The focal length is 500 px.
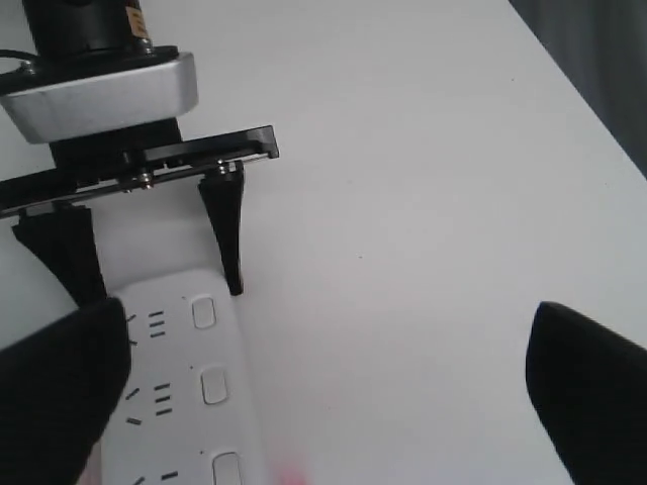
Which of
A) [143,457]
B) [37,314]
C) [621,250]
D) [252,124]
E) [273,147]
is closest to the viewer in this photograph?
[143,457]

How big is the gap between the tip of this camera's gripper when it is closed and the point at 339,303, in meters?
0.200

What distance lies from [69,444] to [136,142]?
0.184 meters

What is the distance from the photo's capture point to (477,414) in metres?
0.280

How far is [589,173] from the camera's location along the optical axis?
0.391 meters

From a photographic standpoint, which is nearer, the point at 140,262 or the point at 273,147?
the point at 273,147

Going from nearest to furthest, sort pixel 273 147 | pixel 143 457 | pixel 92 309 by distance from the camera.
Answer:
pixel 92 309, pixel 143 457, pixel 273 147

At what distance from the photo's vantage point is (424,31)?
50.3cm

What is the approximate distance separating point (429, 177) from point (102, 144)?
0.770 ft

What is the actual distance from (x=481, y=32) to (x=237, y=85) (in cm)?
25.2

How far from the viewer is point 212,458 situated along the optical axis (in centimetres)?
23.8

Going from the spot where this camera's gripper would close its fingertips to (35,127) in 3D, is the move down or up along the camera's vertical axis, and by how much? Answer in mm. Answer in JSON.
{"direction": "up", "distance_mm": 71}

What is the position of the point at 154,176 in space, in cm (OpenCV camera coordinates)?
(-8.8, -2.4, 26.1)

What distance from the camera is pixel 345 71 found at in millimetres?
463

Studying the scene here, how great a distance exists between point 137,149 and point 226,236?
0.066 meters

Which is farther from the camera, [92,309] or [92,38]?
[92,38]

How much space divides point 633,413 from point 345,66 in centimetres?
42.3

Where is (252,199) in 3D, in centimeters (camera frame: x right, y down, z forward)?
(-5.2, -1.7, 36.8)

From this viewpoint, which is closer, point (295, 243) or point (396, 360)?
point (396, 360)

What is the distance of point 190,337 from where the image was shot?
0.274m

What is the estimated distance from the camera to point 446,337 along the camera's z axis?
0.307 m

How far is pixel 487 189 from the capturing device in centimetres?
37.9

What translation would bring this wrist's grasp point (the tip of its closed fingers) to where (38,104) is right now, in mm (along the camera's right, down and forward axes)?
(-112, -80, 76)

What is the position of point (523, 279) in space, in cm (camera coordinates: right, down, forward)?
(13.3, 3.8, 33.2)

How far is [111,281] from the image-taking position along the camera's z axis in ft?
1.062

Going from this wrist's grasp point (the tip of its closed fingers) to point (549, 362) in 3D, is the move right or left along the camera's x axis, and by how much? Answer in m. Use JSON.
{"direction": "right", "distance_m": 0.049}
